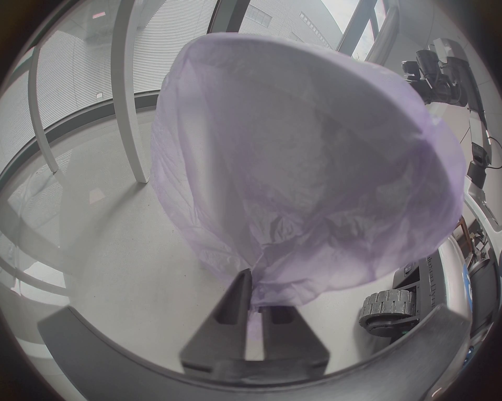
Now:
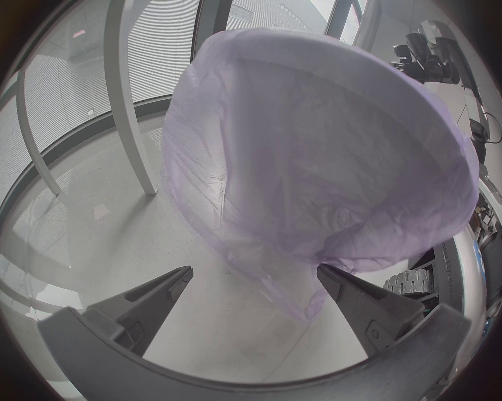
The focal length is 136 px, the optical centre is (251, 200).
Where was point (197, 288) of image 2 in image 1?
[171, 279]
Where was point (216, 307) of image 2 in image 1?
[186, 300]
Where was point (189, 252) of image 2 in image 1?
[168, 244]
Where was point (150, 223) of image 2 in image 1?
[137, 211]
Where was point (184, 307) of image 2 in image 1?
[156, 296]
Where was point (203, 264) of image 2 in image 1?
[180, 256]
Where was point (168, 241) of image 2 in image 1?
[150, 230]
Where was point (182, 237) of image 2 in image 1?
[164, 228]
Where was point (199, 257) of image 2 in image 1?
[177, 249]
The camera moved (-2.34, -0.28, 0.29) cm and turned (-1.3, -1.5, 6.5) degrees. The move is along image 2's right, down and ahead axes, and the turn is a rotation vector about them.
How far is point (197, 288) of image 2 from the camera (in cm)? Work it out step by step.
Match in image 1: (171, 279)
Lens distortion: too large to triangulate
Depth by eye ≈ 18.0 cm
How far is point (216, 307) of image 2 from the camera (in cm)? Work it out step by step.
Match in image 1: (186, 300)
Lens distortion: too large to triangulate
Depth by eye ≈ 16.7 cm
